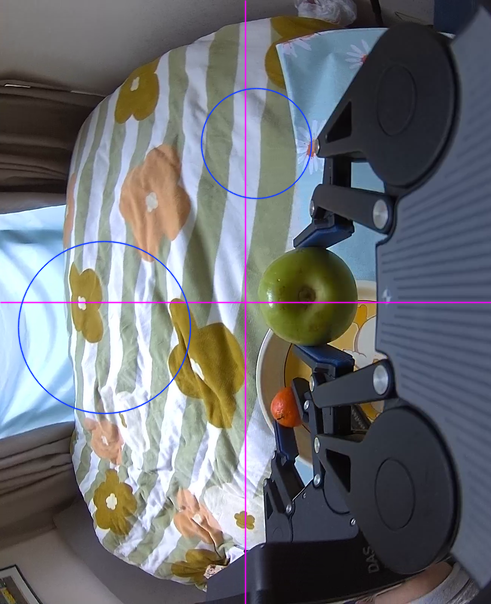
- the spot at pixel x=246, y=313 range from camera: 20.6 inches
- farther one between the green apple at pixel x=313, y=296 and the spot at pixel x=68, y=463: the spot at pixel x=68, y=463
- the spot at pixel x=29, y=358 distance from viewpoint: 42.6 inches
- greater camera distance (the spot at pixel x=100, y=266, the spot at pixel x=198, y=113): the spot at pixel x=100, y=266
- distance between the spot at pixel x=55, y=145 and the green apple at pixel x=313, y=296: 50.6 inches
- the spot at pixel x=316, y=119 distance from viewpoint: 9.5 inches
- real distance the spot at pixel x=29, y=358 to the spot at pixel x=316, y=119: 57.0 inches
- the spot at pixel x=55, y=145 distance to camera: 35.1 inches
